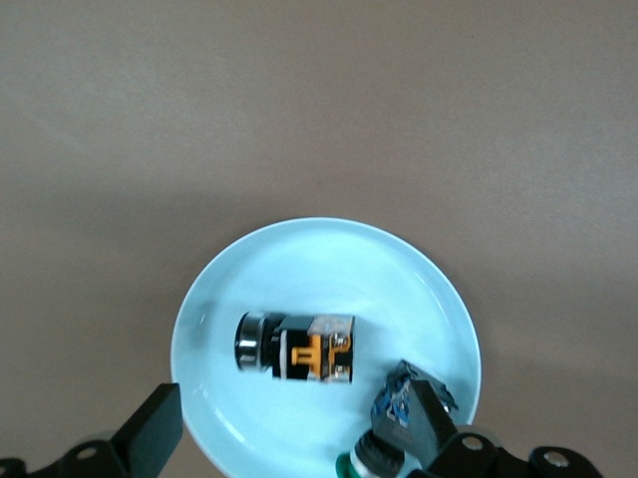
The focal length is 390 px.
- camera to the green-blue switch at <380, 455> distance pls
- approx. 8.7 in
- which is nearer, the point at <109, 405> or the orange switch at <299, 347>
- the orange switch at <299, 347>
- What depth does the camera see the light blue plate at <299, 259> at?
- approx. 9.3 in
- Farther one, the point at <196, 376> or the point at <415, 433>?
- the point at <196, 376>
